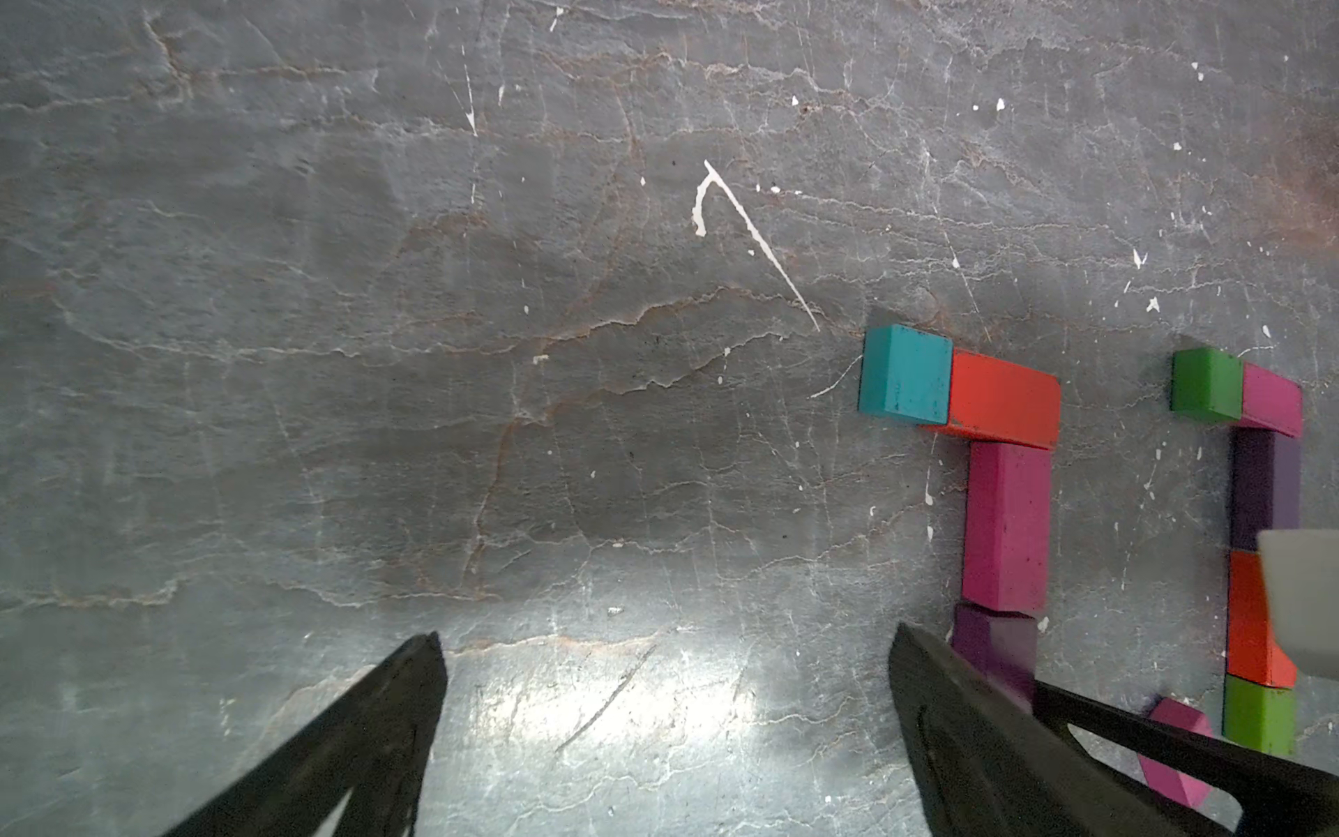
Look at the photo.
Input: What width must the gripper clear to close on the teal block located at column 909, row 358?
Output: Approximately 0.032 meters.
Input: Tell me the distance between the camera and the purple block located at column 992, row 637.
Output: The depth is 0.180 meters.
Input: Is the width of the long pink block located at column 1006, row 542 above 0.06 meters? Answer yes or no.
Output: no
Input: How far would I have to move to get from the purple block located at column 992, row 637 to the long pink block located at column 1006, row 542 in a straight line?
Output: Just about 0.035 meters.
